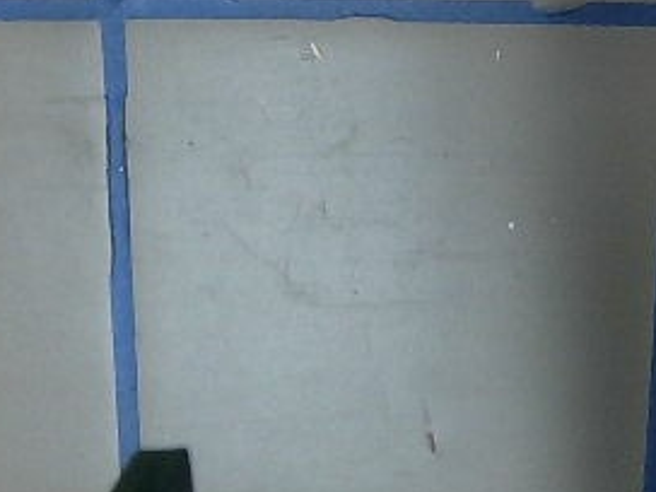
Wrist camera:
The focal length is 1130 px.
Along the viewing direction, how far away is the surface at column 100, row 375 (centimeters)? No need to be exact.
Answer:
52 cm.
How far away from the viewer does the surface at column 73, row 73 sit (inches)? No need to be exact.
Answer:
19 in.
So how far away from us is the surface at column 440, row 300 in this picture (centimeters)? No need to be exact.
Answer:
49 cm.
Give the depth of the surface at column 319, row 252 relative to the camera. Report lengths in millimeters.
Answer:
491 mm.
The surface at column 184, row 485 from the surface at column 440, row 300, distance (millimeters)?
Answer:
355 mm.
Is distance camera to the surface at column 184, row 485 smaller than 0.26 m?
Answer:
Yes.
